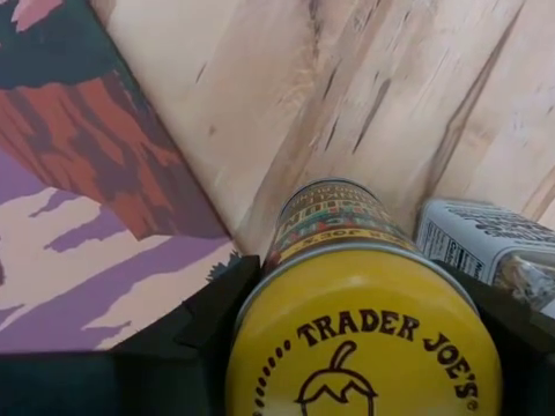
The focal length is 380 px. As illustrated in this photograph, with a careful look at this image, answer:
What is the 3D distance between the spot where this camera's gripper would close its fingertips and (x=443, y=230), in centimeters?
6.4

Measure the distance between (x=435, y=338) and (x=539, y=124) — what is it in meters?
0.161

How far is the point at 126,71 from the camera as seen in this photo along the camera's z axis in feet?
0.541

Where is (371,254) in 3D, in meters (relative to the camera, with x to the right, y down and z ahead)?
(0.017, 0.008, 0.066)

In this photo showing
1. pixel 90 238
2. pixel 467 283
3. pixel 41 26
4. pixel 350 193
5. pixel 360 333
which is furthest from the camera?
pixel 90 238

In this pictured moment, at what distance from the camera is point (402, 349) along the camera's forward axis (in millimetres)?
60

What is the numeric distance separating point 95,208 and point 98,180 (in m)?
0.013

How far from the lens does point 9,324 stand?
194mm

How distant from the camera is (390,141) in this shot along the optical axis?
0.174 m

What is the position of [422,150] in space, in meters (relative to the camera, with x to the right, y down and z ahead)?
(0.070, -0.027, 0.174)

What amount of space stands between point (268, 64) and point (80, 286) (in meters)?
0.138

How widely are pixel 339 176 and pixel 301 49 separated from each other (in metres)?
0.060

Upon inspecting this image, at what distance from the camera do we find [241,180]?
0.181 metres

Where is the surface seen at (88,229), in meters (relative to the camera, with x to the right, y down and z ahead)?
(-0.087, 0.010, 0.181)

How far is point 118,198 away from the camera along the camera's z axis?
0.177m

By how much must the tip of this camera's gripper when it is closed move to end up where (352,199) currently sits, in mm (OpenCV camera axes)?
(4, -22, 13)

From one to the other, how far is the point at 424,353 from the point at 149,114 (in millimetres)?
149

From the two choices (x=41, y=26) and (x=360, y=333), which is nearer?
(x=360, y=333)

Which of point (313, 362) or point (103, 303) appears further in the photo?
point (103, 303)

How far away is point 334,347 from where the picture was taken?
2.39 inches

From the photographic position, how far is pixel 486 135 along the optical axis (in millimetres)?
172

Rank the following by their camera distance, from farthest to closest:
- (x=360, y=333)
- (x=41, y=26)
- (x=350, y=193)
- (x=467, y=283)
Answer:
(x=41, y=26) → (x=350, y=193) → (x=467, y=283) → (x=360, y=333)

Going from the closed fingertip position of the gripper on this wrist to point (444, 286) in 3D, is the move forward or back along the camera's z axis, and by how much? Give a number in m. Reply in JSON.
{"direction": "back", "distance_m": 0.045}

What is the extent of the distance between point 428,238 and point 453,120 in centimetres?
5.8

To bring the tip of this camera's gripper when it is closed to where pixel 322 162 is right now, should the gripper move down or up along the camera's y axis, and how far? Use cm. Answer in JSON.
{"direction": "up", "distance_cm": 4.1}

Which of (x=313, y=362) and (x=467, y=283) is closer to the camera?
(x=313, y=362)

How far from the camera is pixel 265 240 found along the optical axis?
18.7cm
